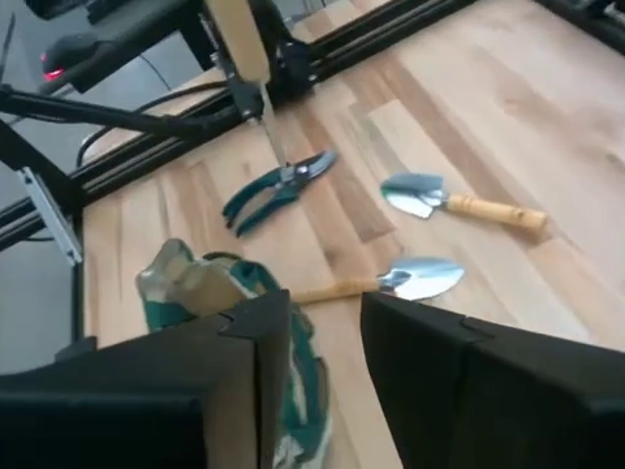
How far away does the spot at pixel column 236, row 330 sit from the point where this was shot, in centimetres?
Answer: It's 6.9 cm away.
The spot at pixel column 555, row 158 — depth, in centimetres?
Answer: 45.3 cm.
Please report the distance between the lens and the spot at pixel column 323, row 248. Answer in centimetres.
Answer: It's about 47.9 cm away.
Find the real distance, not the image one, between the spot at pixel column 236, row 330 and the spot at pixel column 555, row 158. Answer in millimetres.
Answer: approx 477 mm
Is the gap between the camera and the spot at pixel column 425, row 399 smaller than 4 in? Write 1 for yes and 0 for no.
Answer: 1
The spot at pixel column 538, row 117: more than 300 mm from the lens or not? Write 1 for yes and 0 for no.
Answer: 1
